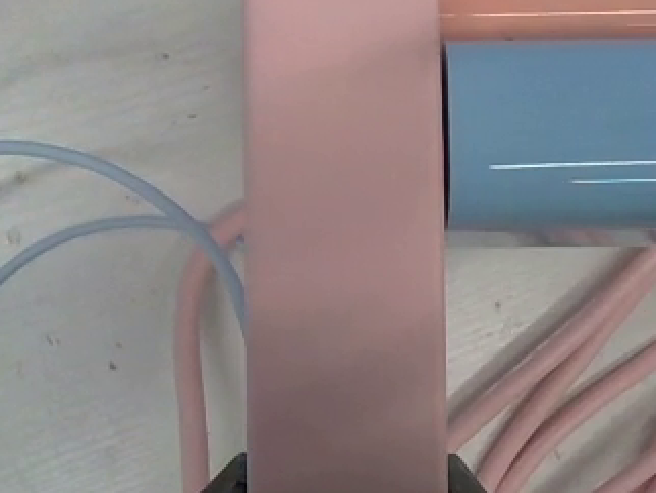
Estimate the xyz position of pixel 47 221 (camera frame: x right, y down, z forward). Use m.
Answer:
(-0.079, -0.007, 0.233)

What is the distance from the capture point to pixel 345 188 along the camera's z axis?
0.322 feet

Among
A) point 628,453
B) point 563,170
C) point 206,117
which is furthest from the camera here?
point 628,453

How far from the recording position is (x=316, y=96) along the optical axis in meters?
0.098

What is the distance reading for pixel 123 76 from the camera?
23.2 centimetres

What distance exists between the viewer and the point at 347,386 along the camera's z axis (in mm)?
99

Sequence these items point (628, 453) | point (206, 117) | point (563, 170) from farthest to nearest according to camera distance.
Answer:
point (628, 453), point (206, 117), point (563, 170)

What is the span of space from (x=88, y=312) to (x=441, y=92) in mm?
165

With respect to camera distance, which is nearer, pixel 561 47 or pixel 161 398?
pixel 561 47

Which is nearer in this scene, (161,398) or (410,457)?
(410,457)

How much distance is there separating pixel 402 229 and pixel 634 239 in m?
0.034

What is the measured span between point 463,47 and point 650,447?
19.7 centimetres

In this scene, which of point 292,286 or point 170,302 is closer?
point 292,286

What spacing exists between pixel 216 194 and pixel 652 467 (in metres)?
0.163

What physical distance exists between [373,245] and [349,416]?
0.022 m

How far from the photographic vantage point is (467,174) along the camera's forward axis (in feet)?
0.318

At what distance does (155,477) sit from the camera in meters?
0.242

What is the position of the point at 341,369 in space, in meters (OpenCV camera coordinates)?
(0.002, 0.015, 0.099)

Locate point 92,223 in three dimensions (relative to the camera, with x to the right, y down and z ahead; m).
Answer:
(-0.066, -0.006, 0.234)

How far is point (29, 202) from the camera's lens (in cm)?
23.2

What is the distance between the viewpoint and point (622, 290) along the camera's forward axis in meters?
0.247

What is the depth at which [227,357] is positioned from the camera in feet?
0.792

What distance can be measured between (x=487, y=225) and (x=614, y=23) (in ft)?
0.109
